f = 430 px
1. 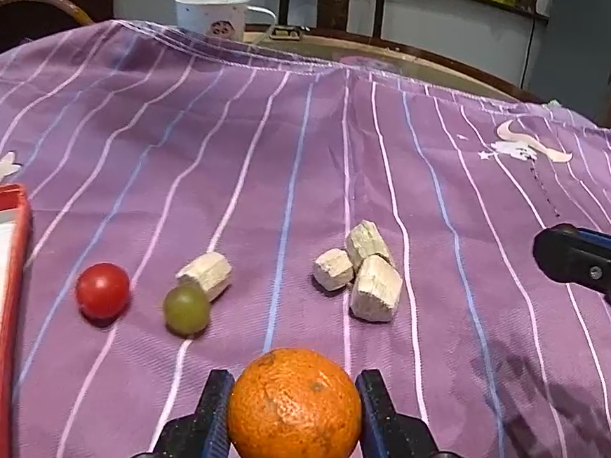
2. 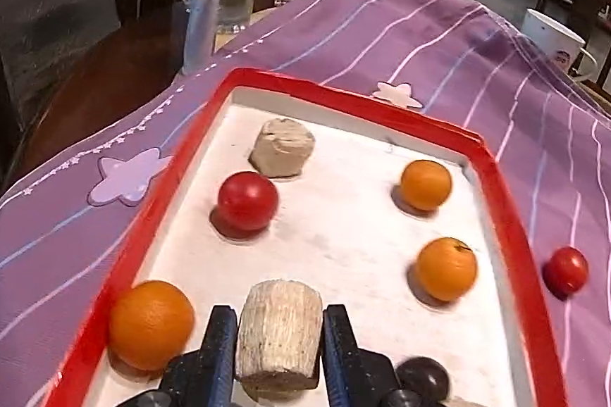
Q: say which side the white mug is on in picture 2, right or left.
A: Right.
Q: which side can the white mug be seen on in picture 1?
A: Left.
